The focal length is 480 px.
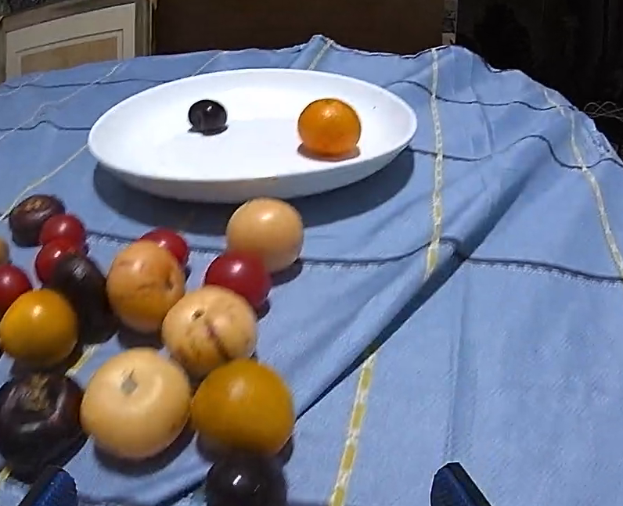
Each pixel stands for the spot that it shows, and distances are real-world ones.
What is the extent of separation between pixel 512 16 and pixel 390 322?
3.945 ft

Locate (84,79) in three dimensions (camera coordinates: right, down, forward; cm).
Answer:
(-33.1, -27.8, 64.3)

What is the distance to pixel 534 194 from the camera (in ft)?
1.12

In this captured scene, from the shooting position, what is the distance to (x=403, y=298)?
232 mm

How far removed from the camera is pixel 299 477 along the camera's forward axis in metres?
0.17

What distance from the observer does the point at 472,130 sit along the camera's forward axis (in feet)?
1.47

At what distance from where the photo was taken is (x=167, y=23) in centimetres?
132.5

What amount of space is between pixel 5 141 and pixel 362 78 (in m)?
0.42

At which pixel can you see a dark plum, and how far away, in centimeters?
(246, 499), 13.3 centimeters

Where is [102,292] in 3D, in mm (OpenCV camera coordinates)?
(-99, 16, 213)

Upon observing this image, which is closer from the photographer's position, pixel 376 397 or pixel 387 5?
pixel 376 397

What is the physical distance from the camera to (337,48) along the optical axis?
0.67 m

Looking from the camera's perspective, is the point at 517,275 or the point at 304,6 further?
the point at 304,6

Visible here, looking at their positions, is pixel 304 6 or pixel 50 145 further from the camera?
pixel 304 6

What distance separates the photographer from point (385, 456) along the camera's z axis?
176mm

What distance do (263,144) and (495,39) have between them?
104.5cm

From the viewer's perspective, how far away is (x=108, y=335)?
0.23m

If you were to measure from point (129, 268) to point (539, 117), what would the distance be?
18.03 inches
